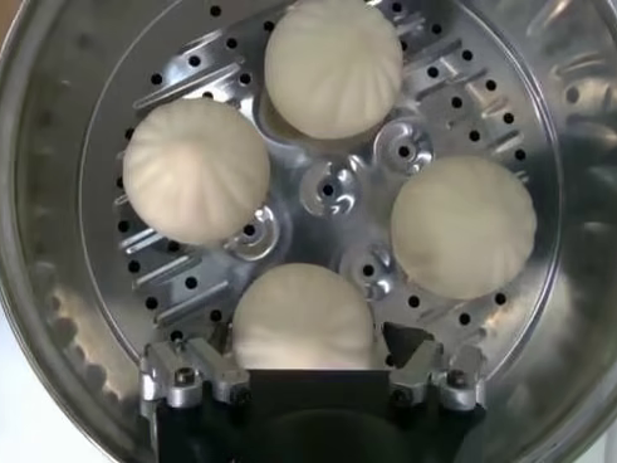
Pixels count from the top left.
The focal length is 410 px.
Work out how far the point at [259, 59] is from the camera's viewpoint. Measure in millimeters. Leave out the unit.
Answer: 245
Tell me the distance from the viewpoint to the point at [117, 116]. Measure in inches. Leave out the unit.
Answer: 9.2
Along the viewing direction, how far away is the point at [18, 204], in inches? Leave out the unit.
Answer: 6.6
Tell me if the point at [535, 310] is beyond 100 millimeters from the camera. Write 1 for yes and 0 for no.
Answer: 1
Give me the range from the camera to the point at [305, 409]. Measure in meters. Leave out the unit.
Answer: 0.142
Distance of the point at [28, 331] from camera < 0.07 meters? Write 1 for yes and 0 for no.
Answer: 0
